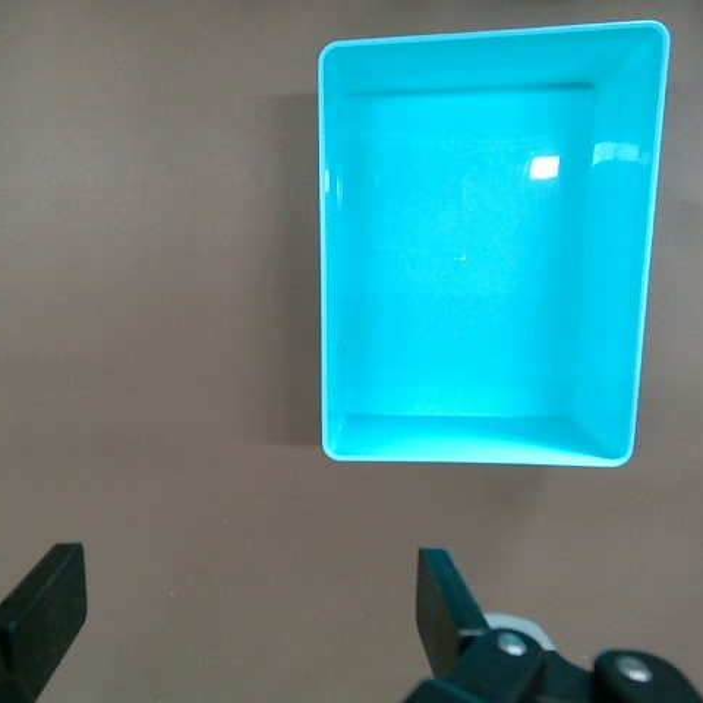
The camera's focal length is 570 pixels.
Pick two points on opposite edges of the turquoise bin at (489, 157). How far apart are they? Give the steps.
Actual span ≈ 31.7 cm
Opposite edges: (494, 31), (494, 462)
Apparent span = 462 − 31 = 431 px
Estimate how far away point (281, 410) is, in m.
0.570
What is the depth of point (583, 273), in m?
0.501
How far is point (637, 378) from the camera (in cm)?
42.2
